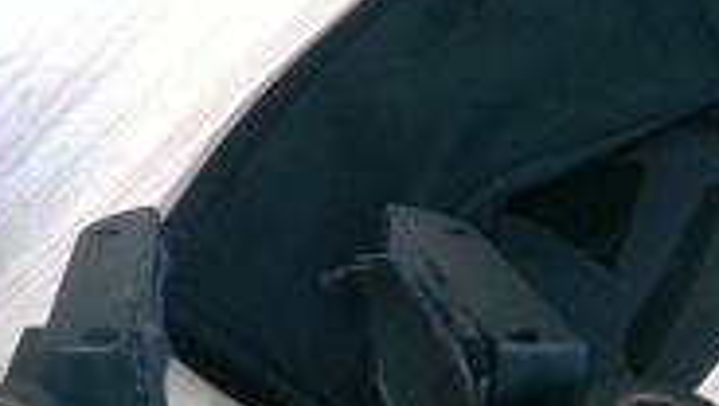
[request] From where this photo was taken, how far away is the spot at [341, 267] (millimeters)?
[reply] Somewhere near 149 mm.
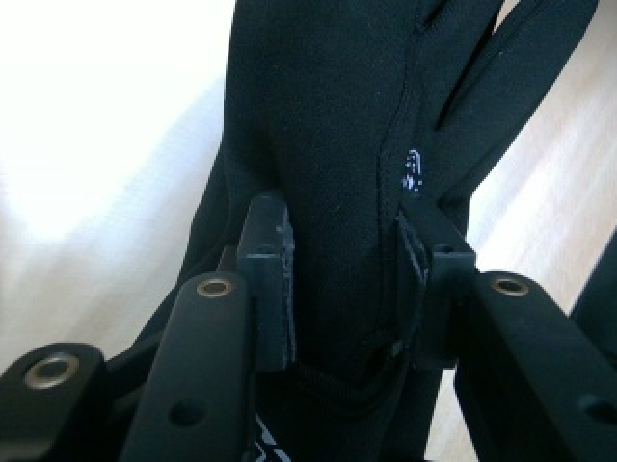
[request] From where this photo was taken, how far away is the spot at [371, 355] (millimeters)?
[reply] Somewhere near 99 mm.
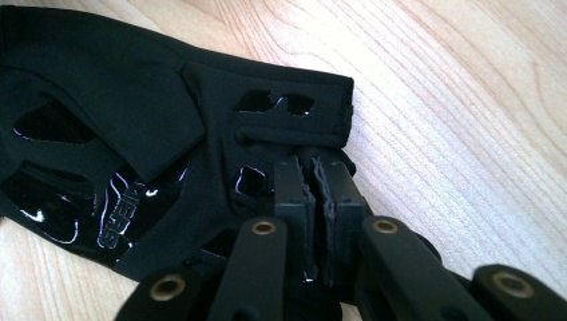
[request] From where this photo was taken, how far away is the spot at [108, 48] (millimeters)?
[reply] Somewhere near 123 mm.
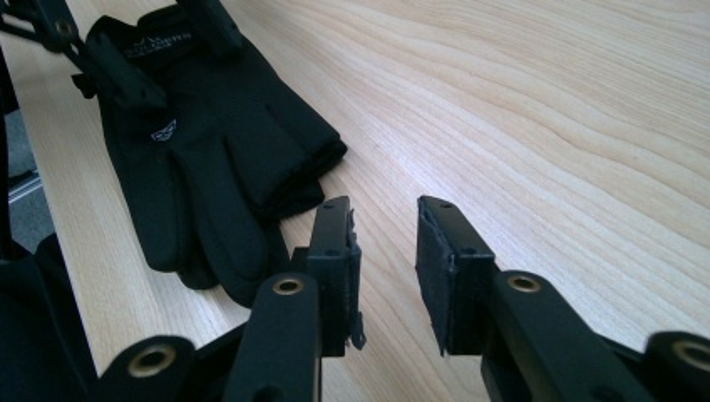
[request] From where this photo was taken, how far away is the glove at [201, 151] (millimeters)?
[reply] Somewhere near 184 mm.
